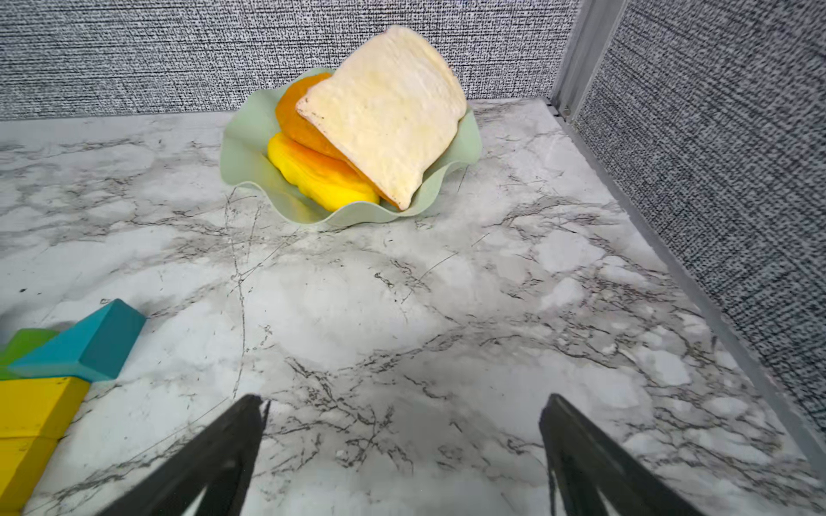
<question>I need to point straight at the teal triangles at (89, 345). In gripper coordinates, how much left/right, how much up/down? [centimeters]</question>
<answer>The gripper should go 19 cm to the left and 4 cm down.</answer>
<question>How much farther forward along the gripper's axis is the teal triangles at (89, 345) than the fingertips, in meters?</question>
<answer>0.07 m or so.</answer>
